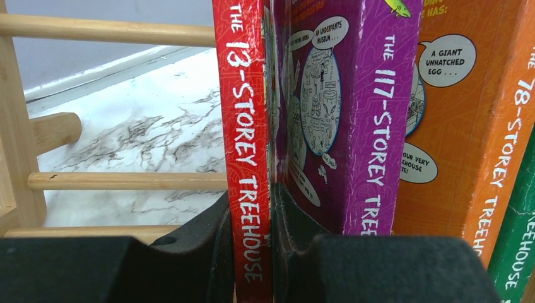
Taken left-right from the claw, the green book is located 118 mm to the right.
